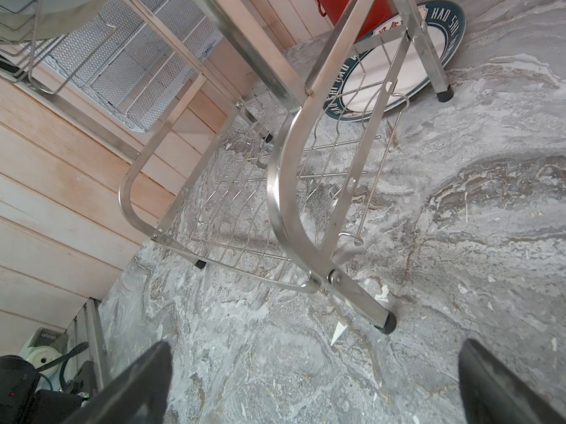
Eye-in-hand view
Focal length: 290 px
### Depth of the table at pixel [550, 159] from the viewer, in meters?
0.195 m.

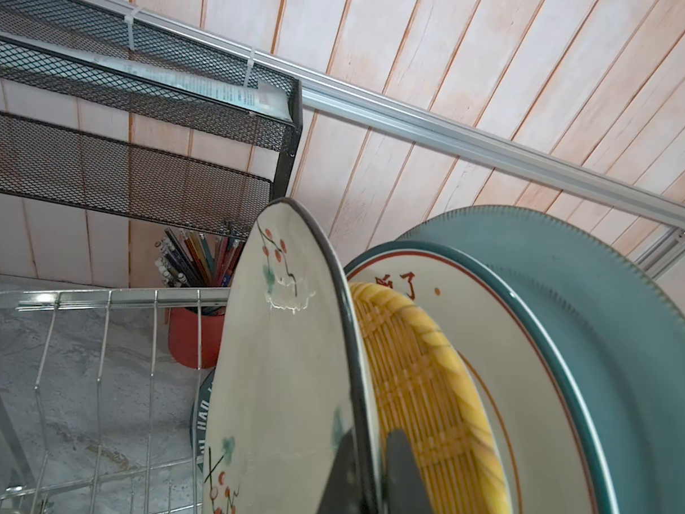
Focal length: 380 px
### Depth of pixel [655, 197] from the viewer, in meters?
0.598 m.

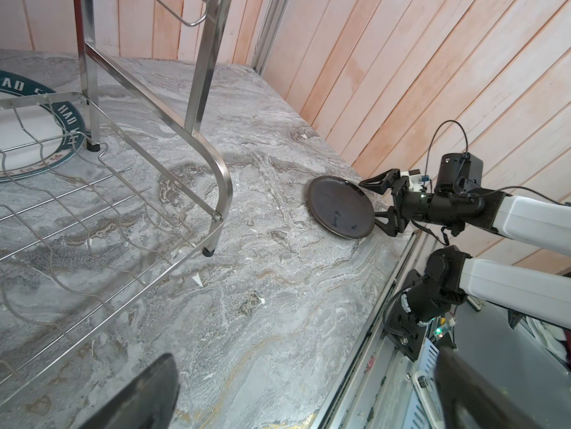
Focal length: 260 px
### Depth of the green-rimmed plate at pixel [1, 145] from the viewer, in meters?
0.358 m.

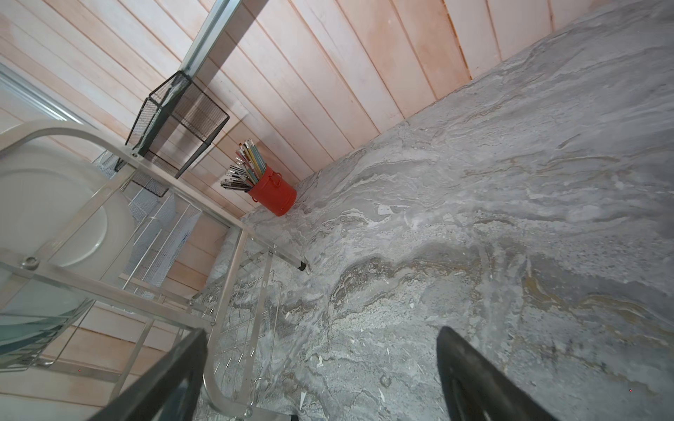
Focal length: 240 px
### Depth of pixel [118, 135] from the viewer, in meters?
0.757 m.

